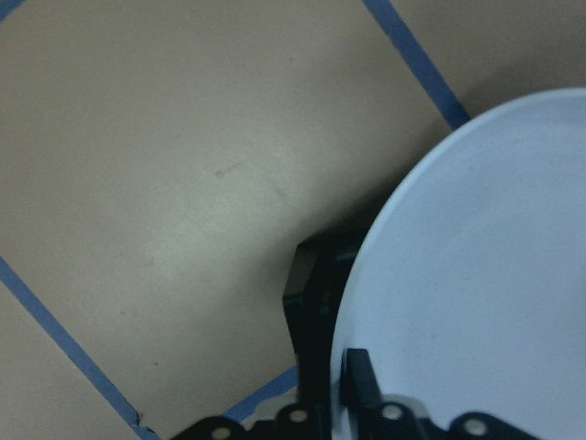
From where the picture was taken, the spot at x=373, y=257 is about 16.4 cm away.
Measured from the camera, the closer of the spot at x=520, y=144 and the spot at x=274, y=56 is the spot at x=520, y=144.
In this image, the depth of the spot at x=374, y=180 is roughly 21.5 cm.
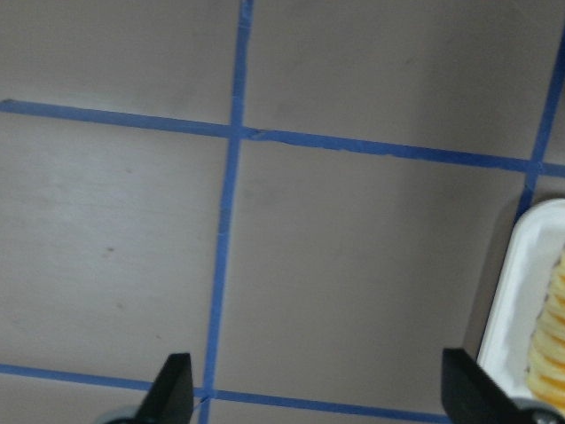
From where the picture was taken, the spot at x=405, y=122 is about 31.9 cm away.
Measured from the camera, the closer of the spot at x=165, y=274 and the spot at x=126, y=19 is the spot at x=126, y=19.
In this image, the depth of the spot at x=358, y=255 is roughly 34.6 cm.
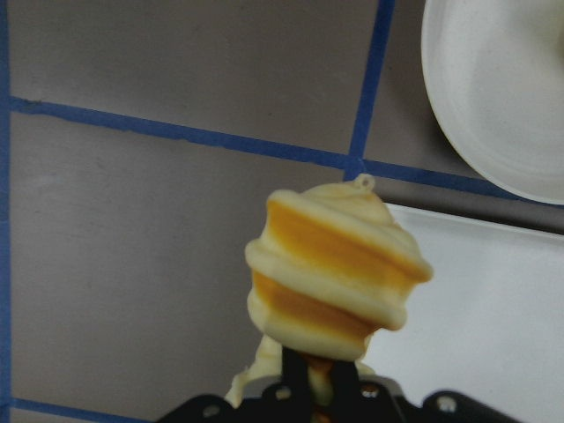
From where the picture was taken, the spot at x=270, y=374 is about 14.2 cm away.
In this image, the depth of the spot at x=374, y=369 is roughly 31.2 cm.
